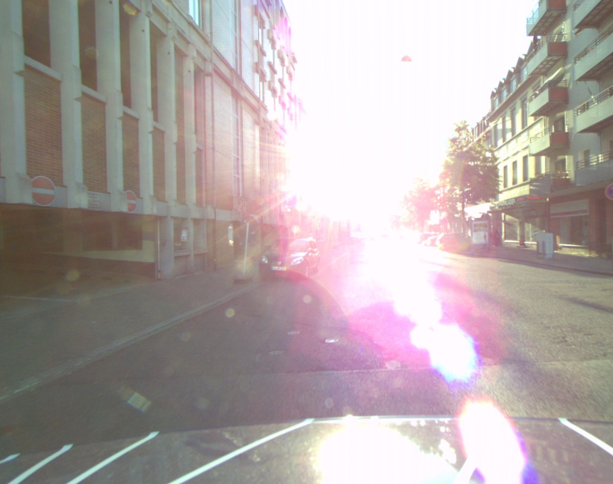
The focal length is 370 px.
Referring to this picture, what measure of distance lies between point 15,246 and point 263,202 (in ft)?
35.1

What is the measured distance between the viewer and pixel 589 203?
1816cm

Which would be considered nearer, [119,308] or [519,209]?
[119,308]

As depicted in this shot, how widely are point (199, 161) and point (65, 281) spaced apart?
19.2 ft

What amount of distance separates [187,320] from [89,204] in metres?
3.90

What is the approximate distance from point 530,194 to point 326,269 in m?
19.1

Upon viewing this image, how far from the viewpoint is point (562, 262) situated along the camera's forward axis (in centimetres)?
1595

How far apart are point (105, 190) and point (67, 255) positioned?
15.6 feet

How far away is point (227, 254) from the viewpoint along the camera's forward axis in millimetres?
17259

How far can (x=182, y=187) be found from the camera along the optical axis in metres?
14.0

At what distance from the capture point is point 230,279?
14210mm

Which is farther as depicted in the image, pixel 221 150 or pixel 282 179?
pixel 282 179

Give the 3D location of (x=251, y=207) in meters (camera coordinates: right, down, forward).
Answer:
(-2.67, -1.87, 20.45)

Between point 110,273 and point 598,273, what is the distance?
1707 centimetres

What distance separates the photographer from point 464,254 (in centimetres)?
2502

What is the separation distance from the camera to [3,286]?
11.5m

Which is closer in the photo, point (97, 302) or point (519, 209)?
point (97, 302)

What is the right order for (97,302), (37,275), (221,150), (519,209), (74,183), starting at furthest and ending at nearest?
(519,209) → (221,150) → (37,275) → (97,302) → (74,183)

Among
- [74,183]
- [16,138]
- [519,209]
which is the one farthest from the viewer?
[519,209]

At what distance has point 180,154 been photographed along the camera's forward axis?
13.9 meters

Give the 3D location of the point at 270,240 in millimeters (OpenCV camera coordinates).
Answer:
(-2615, -136, 32022)

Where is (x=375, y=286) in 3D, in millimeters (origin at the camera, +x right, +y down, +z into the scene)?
(2237, 1383, 11172)

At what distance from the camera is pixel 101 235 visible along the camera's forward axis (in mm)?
22627
